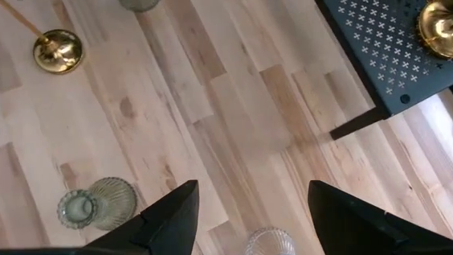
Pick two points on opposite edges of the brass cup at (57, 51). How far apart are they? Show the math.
Real size ≈ 6.7 cm
Endpoints: (41, 68), (75, 34)
Size in the image = √((75 - 41)² + (68 - 34)²) = 48 px
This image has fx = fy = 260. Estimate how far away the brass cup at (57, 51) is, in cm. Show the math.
Depth = focal length × real size / size in the image = 260 × 6.7 / 48 = 36.3 cm
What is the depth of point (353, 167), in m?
0.389
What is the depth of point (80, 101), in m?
0.369
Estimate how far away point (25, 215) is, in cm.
34.0
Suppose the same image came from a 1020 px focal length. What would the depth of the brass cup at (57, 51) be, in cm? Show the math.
Depth = focal length × real size / size in the image = 1020 × 6.7 / 48 = 142.4 cm
